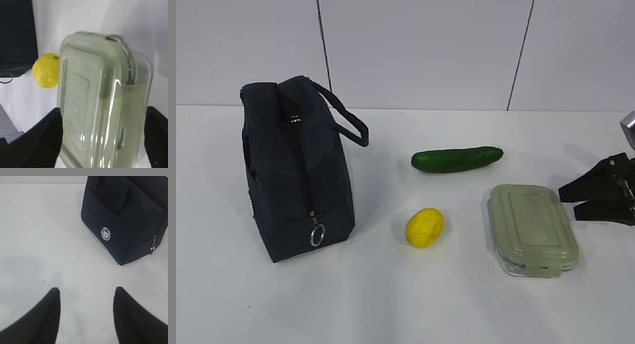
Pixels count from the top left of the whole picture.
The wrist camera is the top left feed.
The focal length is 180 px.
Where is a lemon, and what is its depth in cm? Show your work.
Position in the image: (46, 70)
Endpoints: (46, 53), (46, 88)
Apparent span = 88 − 53 = 35 px
Physical span ≈ 5.8 cm
Depth = focal length × physical span ÷ apparent span = 180 × 5.8 ÷ 35 = 29.8 cm
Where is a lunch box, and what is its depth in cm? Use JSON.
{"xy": [100, 102], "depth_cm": 15.3}
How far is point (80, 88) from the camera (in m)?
0.18
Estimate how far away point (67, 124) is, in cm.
19.8
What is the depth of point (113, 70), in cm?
14.0
